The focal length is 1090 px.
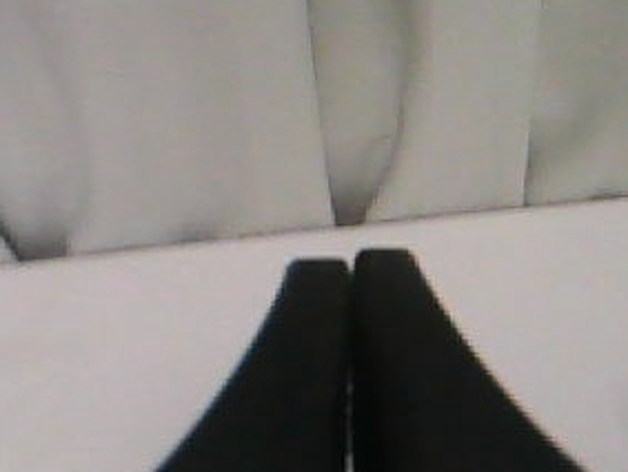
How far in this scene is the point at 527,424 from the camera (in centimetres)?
8.6

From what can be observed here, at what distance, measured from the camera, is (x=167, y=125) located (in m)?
0.511

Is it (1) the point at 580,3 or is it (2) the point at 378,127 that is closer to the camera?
(1) the point at 580,3

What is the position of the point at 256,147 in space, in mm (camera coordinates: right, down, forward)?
(-28, -43, 528)

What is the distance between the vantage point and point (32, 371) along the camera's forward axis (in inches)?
20.95

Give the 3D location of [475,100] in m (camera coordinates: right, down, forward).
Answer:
(0.077, -0.064, 0.512)

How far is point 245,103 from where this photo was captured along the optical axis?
0.504 meters

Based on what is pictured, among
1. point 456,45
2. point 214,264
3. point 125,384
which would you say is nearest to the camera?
point 456,45

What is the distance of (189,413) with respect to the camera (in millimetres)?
509

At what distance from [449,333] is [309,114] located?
0.415 meters

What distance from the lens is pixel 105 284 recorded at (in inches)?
22.27

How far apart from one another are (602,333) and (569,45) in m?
0.140

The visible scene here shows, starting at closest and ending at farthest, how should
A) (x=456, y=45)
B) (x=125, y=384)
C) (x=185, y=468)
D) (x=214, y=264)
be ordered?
(x=185, y=468), (x=456, y=45), (x=125, y=384), (x=214, y=264)

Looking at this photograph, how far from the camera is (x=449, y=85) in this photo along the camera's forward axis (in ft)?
1.636

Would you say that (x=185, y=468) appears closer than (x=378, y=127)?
Yes

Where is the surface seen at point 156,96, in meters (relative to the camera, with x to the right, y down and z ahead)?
(-0.072, -0.064, 0.496)

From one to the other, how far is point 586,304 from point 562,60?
0.403 ft

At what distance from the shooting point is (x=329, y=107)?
0.527m

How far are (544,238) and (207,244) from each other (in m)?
0.178

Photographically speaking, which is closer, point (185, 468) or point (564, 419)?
point (185, 468)

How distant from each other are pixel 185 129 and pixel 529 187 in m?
0.191

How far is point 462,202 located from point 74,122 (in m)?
0.205

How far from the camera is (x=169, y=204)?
55.5cm
